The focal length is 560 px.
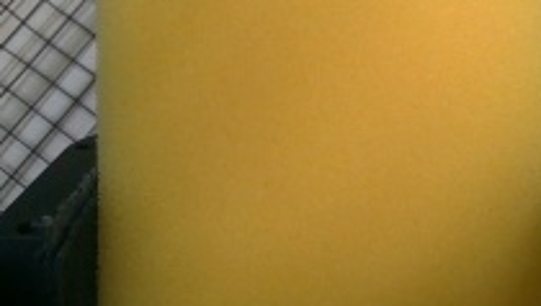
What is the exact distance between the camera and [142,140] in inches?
2.95

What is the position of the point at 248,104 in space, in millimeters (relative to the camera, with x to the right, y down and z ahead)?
(-3, -7, 74)

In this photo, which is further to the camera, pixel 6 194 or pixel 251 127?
pixel 6 194

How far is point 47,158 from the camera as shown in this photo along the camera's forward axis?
8.81 inches

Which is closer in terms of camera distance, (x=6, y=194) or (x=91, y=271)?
(x=91, y=271)

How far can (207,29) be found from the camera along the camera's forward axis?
0.074 metres

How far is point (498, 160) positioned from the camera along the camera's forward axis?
0.075 meters

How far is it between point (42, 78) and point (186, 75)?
0.579 feet

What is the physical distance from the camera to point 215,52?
0.244ft

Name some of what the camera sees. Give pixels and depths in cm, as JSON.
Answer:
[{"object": "yellow sponge", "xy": [338, 165], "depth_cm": 7.4}]

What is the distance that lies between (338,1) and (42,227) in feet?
0.156

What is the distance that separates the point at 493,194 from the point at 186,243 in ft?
0.136

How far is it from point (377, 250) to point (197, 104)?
1.21 inches

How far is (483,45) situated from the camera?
0.075 m

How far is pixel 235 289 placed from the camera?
7.4cm

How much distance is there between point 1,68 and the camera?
0.230m

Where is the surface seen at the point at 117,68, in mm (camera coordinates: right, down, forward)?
(-21, -12, 75)

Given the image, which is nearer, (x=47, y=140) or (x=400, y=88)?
(x=400, y=88)
